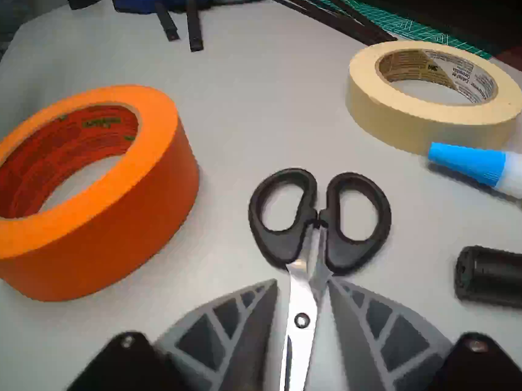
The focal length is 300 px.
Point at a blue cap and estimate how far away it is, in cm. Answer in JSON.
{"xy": [483, 164], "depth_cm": 14.1}
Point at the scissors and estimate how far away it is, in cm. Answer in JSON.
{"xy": [285, 248], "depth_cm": 12.3}
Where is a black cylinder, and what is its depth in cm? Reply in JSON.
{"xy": [489, 276], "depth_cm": 10.2}
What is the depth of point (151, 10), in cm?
37.3
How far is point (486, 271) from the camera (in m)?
0.103
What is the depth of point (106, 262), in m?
0.112
